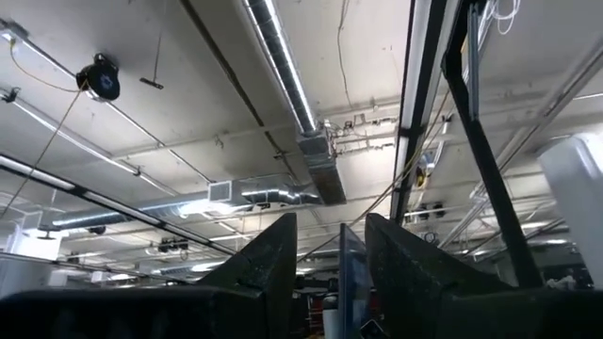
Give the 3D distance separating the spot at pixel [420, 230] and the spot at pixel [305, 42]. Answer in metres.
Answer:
The distance is about 3.61 m.
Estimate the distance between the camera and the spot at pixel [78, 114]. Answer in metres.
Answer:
It's 2.55 m away.
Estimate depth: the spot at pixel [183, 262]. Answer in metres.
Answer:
Approximately 5.28 m.
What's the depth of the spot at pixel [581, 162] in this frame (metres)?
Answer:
2.89 m from the camera.
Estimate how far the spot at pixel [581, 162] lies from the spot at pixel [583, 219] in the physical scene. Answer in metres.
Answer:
About 0.55 m.
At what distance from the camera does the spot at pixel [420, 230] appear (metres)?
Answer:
Its depth is about 4.66 m.
